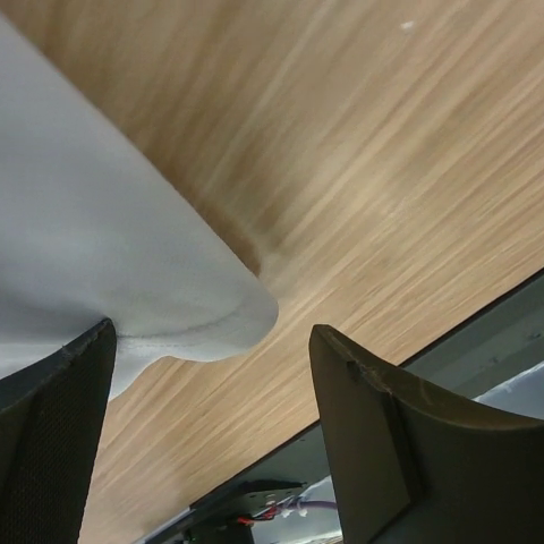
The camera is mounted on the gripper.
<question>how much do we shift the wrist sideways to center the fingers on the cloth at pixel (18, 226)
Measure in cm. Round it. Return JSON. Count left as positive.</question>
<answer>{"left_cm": 5}</answer>
